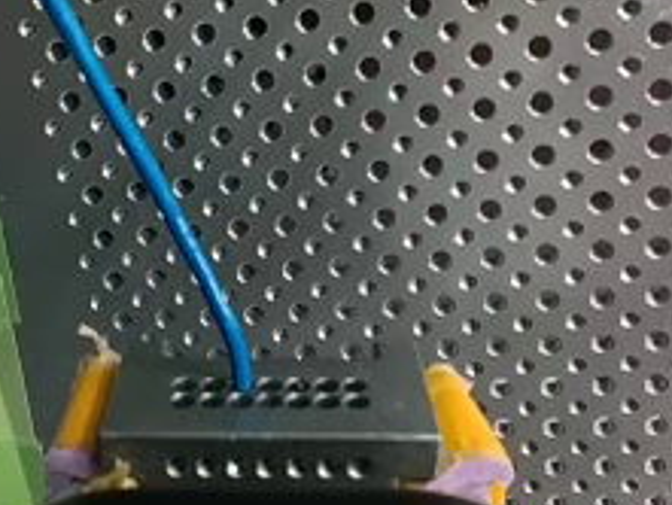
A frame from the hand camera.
Which one is deeper in the image, pixel (x=138, y=421) or pixel (x=384, y=247)?
Answer:
pixel (x=384, y=247)
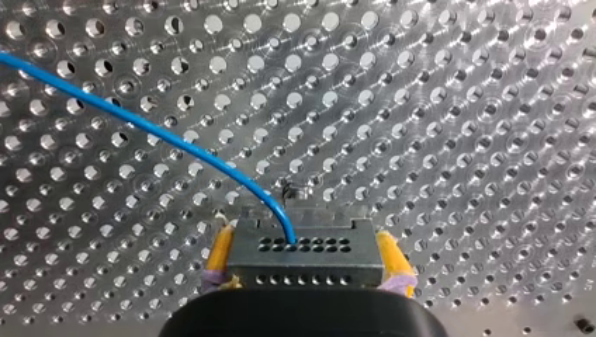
Which one is deeper in the image, pixel (x=7, y=91) or pixel (x=418, y=218)?
Answer:
pixel (x=418, y=218)
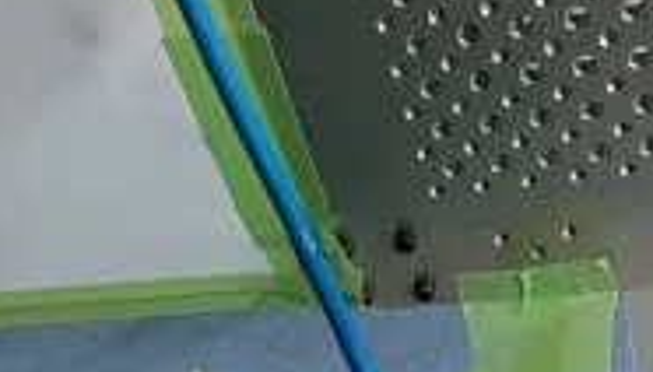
Which one is deeper in the image, pixel (x=78, y=363) or the green tape at (x=272, y=78)?
Answer:
pixel (x=78, y=363)
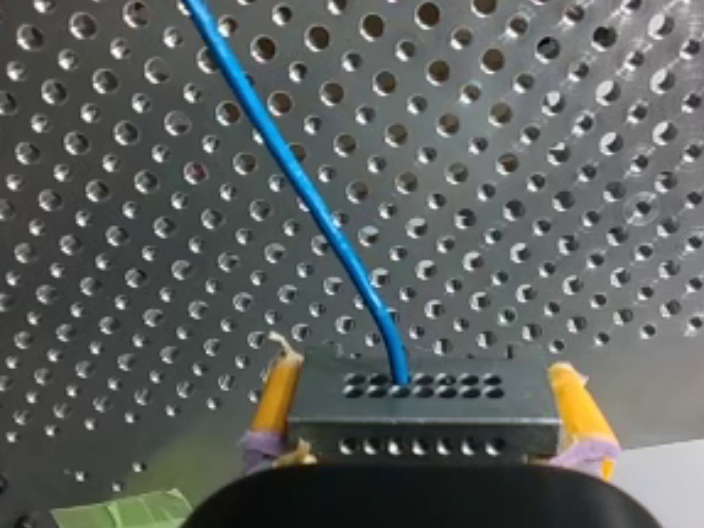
Which one is deeper in the image, pixel (x=123, y=406) or the table at (x=688, y=146)?
Answer:
pixel (x=123, y=406)
